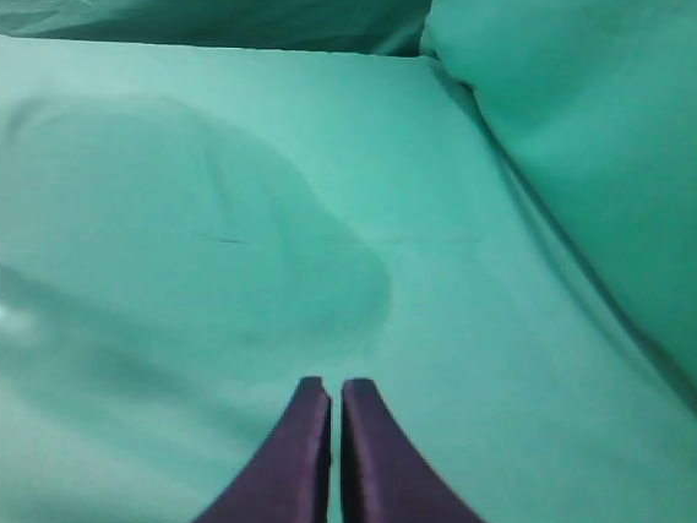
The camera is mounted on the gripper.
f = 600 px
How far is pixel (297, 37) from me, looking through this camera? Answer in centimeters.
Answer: That's 67.9 centimeters.
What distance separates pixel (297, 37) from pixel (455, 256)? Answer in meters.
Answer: I get 0.405 meters.
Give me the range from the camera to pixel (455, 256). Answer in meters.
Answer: The depth is 0.391 meters.
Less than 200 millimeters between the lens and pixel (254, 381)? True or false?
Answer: false
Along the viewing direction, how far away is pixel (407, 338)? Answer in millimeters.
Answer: Somewhere near 331 millimeters.
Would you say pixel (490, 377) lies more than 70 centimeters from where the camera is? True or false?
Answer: false
